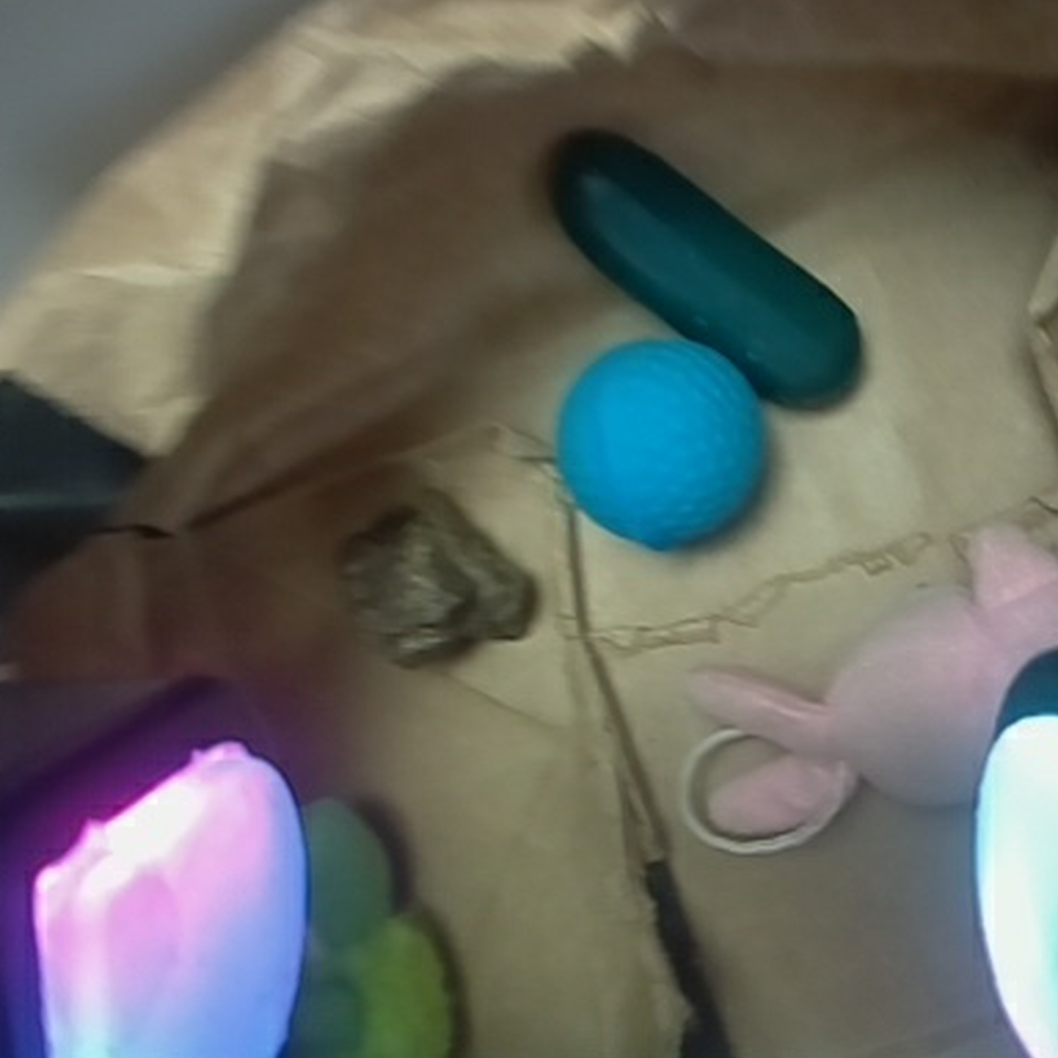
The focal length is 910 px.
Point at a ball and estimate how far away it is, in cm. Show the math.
Location: (662, 422)
Edges: (557, 446), (764, 446)
Size in the image = 764 - 557 = 207 px
True size: about 3.9 cm
Depth = focal length * true size / size in the image = 910 * 3.9 / 207 = 17.1 cm
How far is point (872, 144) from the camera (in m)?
0.20
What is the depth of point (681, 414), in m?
0.17
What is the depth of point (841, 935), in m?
0.17
